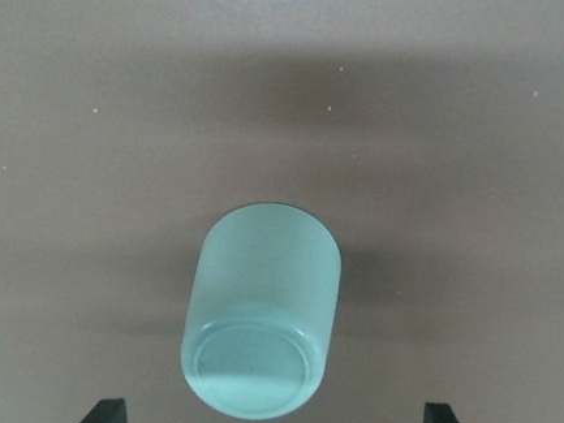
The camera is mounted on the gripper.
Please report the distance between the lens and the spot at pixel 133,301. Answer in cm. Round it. About 28 cm from the camera.
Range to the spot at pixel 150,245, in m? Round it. I'd estimate 0.27 m.
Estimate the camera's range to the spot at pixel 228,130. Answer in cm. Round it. 24 cm.
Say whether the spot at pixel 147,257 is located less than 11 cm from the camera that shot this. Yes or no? No
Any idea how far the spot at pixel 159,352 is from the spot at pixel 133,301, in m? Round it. approx 0.04 m
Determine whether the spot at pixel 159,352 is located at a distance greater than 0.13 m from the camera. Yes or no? Yes
